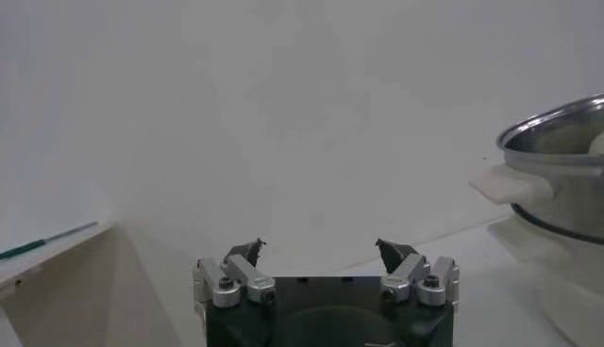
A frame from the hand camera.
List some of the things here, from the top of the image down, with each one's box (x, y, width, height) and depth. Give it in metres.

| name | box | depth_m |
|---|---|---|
| silver metal pot | [470, 94, 134, 150] | 0.272 |
| green screwdriver | [0, 222, 98, 37] | 0.597 |

